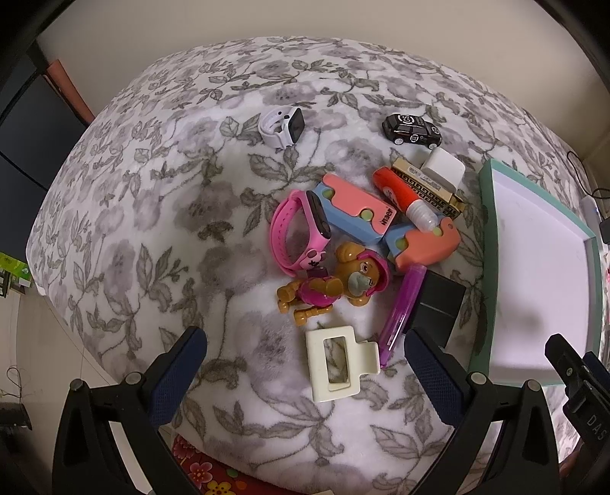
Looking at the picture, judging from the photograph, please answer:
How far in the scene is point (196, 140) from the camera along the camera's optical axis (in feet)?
0.815

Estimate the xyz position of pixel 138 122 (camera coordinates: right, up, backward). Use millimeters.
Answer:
(-302, 255, -290)

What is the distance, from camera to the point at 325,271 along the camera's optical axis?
167 millimetres

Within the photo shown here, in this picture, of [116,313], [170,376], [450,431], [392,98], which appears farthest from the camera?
[392,98]

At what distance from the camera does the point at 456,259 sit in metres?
0.185

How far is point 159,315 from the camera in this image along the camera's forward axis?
18.9 centimetres

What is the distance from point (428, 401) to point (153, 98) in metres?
0.626

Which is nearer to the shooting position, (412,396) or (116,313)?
(412,396)

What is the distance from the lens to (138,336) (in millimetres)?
184

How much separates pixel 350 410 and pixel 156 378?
14.9 cm

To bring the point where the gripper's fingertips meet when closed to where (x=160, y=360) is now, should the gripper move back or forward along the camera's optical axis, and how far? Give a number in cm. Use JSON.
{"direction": "back", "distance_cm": 5.8}

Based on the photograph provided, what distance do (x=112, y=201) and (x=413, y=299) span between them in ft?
1.211

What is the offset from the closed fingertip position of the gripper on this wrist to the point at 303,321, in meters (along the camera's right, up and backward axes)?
(0.000, -0.007, -0.029)

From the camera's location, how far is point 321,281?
147 mm

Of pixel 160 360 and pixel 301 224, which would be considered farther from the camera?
pixel 301 224

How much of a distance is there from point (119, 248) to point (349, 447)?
312 millimetres

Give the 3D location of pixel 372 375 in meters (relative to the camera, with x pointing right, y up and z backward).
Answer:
(0.053, -0.089, -0.162)

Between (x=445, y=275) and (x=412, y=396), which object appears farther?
(x=445, y=275)

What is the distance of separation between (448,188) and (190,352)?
23.5 cm

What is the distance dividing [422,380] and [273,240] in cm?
14.5

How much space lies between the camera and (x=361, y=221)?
0.181 metres

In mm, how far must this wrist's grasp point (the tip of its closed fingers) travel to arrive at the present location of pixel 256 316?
65

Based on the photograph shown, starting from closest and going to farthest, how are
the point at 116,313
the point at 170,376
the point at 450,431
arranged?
1. the point at 170,376
2. the point at 450,431
3. the point at 116,313

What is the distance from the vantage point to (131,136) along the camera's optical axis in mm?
278

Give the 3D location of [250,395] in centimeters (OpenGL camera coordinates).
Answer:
(-4.3, -10.8, -16.4)

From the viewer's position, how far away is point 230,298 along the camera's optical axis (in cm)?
18.9

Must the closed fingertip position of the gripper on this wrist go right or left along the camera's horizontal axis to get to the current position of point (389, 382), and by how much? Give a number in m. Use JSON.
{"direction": "right", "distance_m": 0.068}
